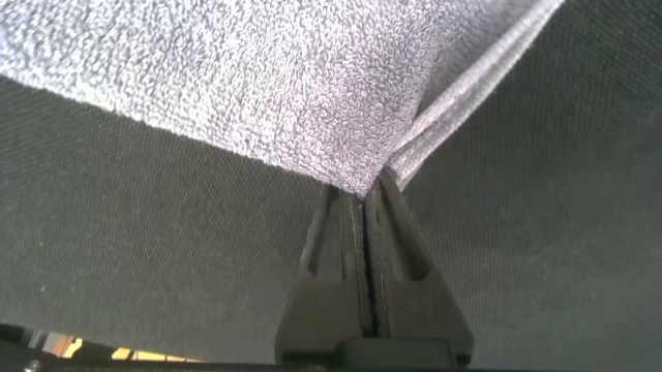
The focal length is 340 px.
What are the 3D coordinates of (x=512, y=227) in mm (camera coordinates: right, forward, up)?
(83, 150, -17)

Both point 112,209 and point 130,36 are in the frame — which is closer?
point 130,36

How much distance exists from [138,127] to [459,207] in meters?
0.127

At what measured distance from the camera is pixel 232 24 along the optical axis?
93mm

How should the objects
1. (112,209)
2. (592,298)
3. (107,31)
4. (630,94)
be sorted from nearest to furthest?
(107,31) < (630,94) < (112,209) < (592,298)

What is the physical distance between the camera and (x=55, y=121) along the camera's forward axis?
0.112 metres

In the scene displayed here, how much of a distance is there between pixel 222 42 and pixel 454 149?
0.284 feet

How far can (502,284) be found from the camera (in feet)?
0.577

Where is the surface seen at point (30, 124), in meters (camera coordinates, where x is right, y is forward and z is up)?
(-0.101, 0.113, 0.022)

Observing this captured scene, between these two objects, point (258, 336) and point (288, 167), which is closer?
point (288, 167)

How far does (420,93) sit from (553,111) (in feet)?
0.164

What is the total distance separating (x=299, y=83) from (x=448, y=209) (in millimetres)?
82

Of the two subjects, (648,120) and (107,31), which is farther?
(648,120)

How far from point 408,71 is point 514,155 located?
57 millimetres

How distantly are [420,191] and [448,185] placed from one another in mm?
11

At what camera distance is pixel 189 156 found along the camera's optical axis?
0.123 metres

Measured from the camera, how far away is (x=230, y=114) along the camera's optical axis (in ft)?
0.358

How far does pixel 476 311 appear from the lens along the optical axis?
0.191 meters

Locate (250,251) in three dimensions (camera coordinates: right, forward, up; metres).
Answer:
(-0.036, 0.156, -0.029)

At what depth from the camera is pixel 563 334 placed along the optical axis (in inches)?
8.21

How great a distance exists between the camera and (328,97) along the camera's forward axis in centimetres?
10.7

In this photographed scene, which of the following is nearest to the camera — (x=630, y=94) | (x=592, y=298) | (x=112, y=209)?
(x=630, y=94)

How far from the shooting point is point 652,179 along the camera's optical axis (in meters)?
0.135
